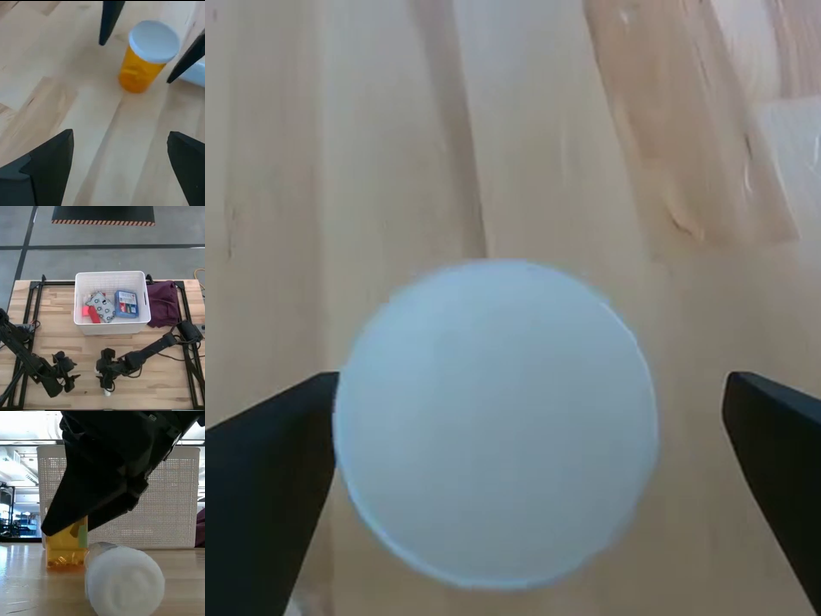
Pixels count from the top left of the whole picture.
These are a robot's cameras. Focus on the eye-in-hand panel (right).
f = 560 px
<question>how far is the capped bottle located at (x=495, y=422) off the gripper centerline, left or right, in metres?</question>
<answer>left 0.011</answer>
